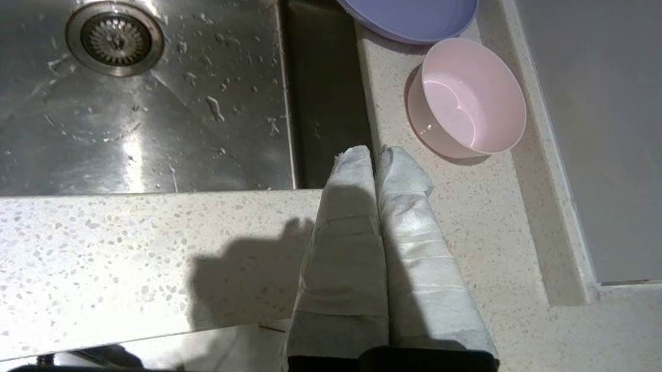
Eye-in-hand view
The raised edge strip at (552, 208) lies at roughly 37.6 cm from the camera.
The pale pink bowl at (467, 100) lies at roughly 41.3 cm from the camera.
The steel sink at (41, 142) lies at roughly 47.1 cm from the camera.
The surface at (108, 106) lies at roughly 51.0 cm from the camera.
